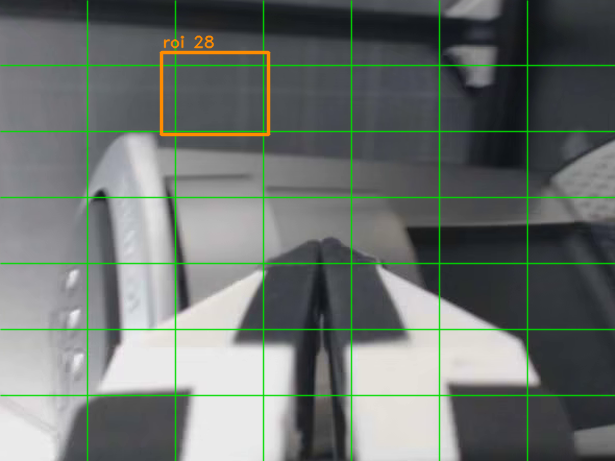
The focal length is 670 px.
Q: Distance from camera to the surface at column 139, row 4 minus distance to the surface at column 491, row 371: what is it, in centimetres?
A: The surface at column 139, row 4 is 32.2 centimetres farther back.
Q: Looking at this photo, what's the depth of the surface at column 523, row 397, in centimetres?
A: I'd estimate 5.8 centimetres.
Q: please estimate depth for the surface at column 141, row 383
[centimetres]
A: I'd say 6.2 centimetres.
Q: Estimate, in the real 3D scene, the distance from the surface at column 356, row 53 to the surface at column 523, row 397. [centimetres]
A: Around 40.4 centimetres, point to point.
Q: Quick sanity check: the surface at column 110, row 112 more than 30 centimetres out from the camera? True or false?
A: true
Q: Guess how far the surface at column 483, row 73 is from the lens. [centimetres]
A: The surface at column 483, row 73 sits about 44.6 centimetres away.
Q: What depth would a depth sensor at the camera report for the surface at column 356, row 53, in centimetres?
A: Depth: 44.0 centimetres.
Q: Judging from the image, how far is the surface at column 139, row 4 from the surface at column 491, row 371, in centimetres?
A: I get 37.0 centimetres.
